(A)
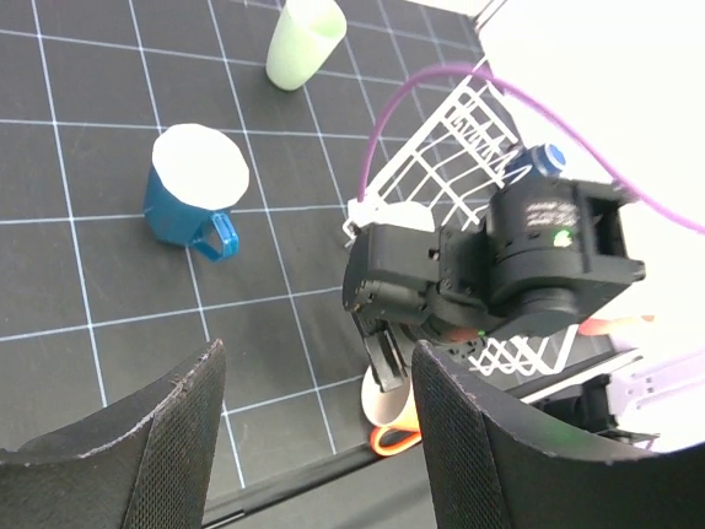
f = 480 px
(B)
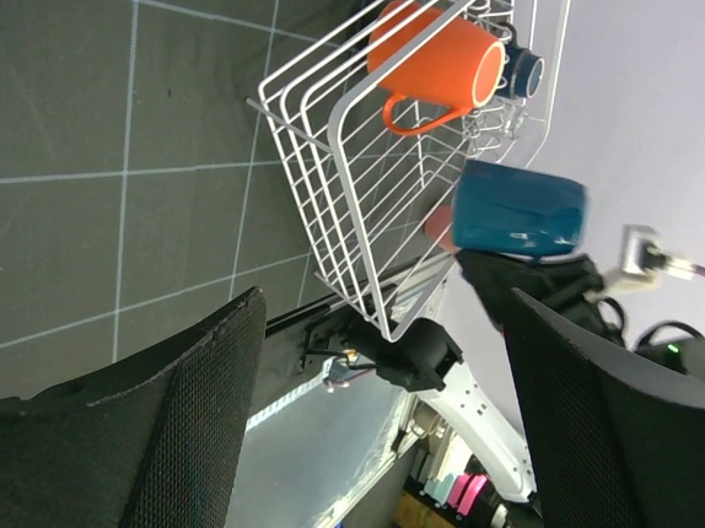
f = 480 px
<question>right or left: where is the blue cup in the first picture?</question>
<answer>left</answer>
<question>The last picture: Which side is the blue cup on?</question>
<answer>right</answer>
